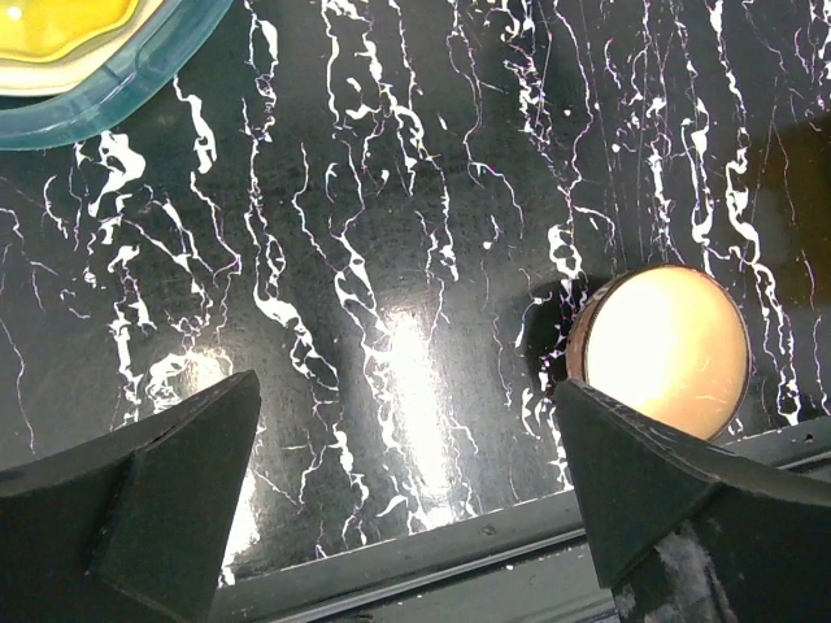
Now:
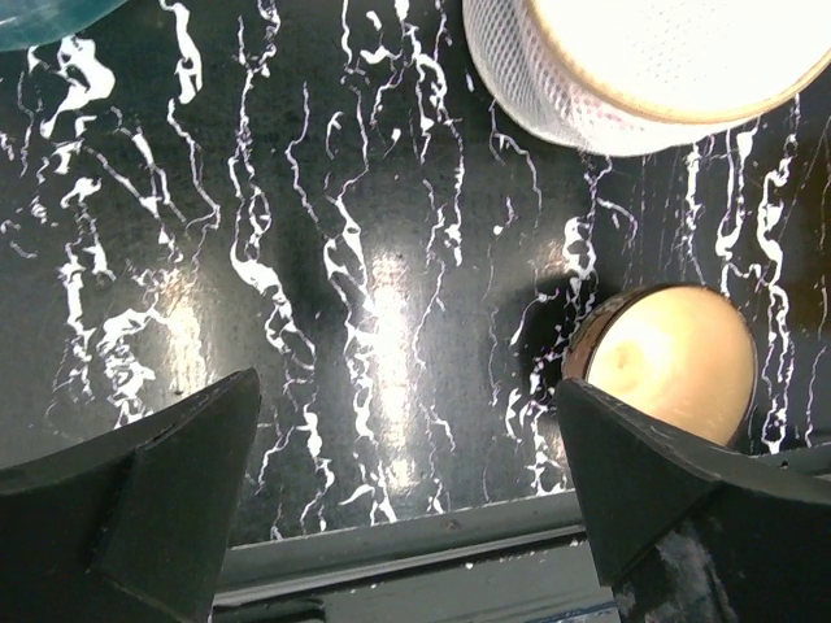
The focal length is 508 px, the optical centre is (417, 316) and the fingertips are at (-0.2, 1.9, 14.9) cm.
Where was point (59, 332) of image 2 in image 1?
[112, 381]
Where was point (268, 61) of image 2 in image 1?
[269, 130]
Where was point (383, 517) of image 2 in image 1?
[420, 525]
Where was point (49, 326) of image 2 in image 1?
[104, 376]
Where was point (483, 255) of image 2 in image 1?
[477, 268]
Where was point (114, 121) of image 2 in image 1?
[147, 195]
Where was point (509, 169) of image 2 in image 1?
[489, 191]
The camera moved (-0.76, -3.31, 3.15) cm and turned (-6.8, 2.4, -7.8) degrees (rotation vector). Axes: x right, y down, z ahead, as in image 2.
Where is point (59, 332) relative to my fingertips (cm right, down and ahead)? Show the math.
Same point in image 1: (112, 381)
Lens distortion: small
Without the rotation = (112, 381) rotated by (6.8, -2.4, 7.8) degrees = (81, 277)
Disparity in y = 277 - 332 = -55 px
Pixels from centre = 277 - 316 = -39 px
Depth = (focal length · move down - pixels from centre · move ahead) / disparity = (508 · (-3.31) - (-39) · 3.15) / (-55) = (-1681.48 - (-122.85)) / (-55) = -1558.63 / (-55) = 28.3 cm
Right of the camera ≈ -20.2 cm
Down from the camera ≈ 0.9 cm
From the fingertips = (right, down, depth) - fingertips = (-20.2, 0.9, 28.3) - (-0.2, 1.9, 14.9) = (-20.0, -1.0, 13.4) cm
If I closed now, would that point be between the fingertips? no
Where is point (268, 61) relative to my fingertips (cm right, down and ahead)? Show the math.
Same point in image 1: (269, 130)
Lens distortion: small
Without the rotation = (269, 130) rotated by (6.8, -2.4, 7.8) degrees = (270, 34)
Disparity in y = 34 - 61 = -27 px
Pixels from centre = 34 - 316 = -282 px
Depth = (focal length · move down - pixels from centre · move ahead) / disparity = (508 · (-3.31) - (-282) · 3.15) / (-27) = (-1681.48 - (-888.3)) / (-27) = -793.18 / (-27) = 29.4 cm
Right of the camera ≈ -8.7 cm
Down from the camera ≈ -15.0 cm
From the fingertips = (right, down, depth) - fingertips = (-8.7, -15.0, 29.4) - (-0.2, 1.9, 14.9) = (-8.5, -16.9, 14.5) cm
If I closed now, would that point be between the fingertips? no
